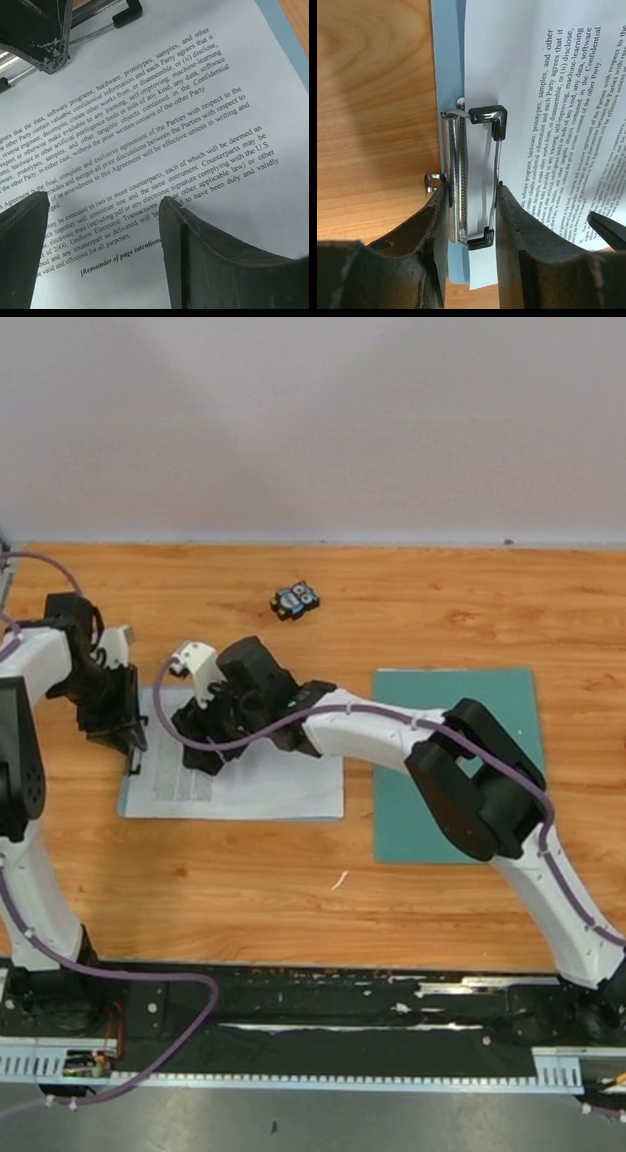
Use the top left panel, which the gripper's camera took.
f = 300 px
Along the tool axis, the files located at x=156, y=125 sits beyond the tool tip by 3.3 cm.
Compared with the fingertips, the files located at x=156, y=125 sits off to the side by 2.8 cm right.
